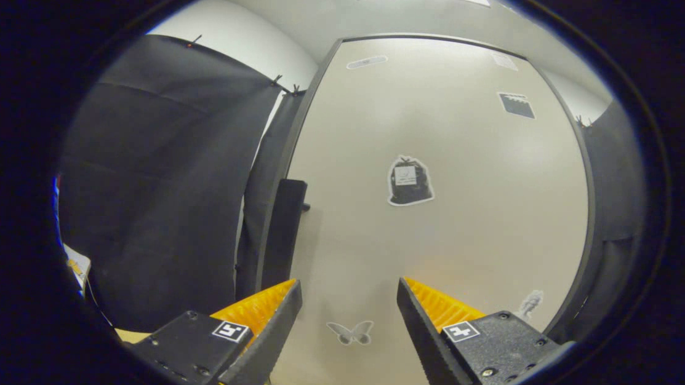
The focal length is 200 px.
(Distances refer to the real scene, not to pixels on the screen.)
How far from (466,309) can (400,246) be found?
0.081m

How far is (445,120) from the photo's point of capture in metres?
0.161

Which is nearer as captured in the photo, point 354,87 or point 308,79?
point 354,87

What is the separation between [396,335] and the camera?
0.417 ft

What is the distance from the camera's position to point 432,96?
0.567ft

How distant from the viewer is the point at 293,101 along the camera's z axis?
955mm

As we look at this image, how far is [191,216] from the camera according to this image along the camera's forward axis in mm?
636

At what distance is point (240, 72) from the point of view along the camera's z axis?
75.7 cm

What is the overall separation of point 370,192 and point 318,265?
9.1 centimetres

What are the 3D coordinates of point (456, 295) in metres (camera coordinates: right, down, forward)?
(0.091, 0.091, 0.118)

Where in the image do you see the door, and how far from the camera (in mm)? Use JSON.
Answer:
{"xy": [444, 226], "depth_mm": 140}

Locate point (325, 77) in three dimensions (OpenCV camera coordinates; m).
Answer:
(-0.025, -0.187, 0.239)

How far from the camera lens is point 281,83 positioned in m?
0.964

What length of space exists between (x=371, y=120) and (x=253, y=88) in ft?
3.187

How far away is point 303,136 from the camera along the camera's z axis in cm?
21.8

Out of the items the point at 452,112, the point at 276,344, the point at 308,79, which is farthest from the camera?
the point at 308,79

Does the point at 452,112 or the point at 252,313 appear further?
the point at 452,112

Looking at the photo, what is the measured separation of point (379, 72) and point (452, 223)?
0.725ft
